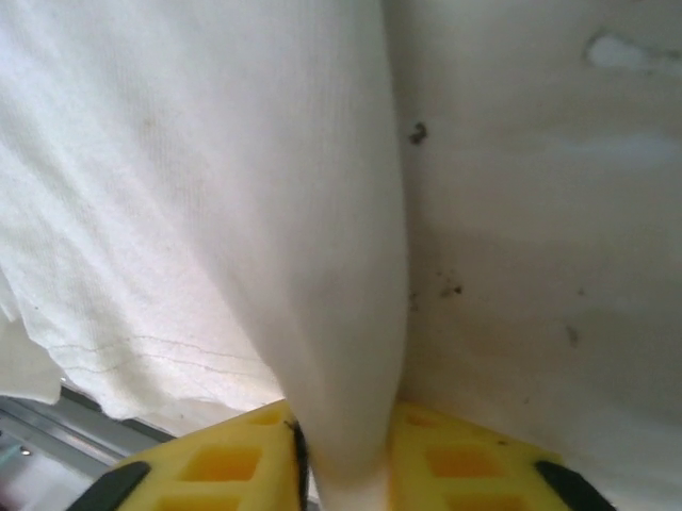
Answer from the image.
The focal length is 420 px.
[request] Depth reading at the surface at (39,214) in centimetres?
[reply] 10.7 centimetres or so.
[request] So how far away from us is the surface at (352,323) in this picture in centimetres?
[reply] Maybe 7.0 centimetres.
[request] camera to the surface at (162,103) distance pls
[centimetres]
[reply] 6.9 centimetres, roughly.
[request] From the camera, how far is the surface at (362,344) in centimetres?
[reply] Estimated at 7.2 centimetres.
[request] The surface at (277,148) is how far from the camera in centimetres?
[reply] That's 6.1 centimetres.
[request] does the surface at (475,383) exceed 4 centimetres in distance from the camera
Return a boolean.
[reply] true
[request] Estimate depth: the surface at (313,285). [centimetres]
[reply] That's 7.0 centimetres.
